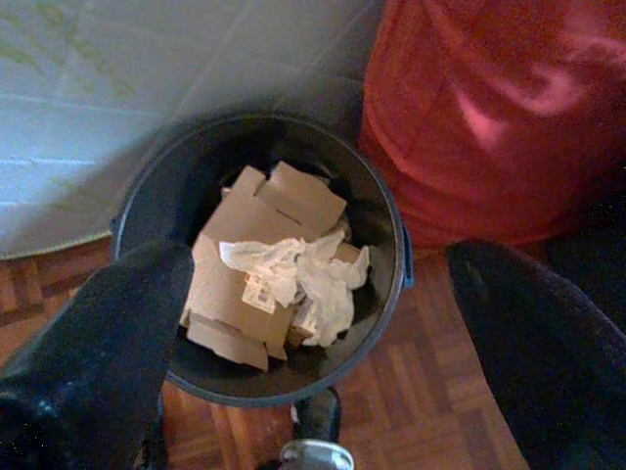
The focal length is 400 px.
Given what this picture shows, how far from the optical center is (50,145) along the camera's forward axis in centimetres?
36.4

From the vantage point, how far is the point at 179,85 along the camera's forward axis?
339 mm

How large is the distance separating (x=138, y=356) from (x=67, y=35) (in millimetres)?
265

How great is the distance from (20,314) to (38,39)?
568mm

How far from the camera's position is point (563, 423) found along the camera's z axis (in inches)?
2.52

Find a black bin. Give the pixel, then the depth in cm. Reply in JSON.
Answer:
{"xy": [264, 255], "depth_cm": 46.0}

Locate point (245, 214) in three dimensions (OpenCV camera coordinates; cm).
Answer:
(-7.7, -1.9, 46.7)

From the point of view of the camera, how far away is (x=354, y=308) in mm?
468

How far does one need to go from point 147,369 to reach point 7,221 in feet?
1.837

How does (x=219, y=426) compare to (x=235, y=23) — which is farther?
(x=219, y=426)

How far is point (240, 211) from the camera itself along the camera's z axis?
467mm

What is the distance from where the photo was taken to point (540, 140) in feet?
0.923

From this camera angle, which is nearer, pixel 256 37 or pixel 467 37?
pixel 467 37

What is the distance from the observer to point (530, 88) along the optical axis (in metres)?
0.228

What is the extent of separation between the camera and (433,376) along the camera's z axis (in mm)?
592

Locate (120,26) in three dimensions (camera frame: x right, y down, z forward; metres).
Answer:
(-0.126, -0.135, 0.256)

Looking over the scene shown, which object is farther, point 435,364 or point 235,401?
point 435,364

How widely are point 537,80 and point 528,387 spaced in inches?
8.19
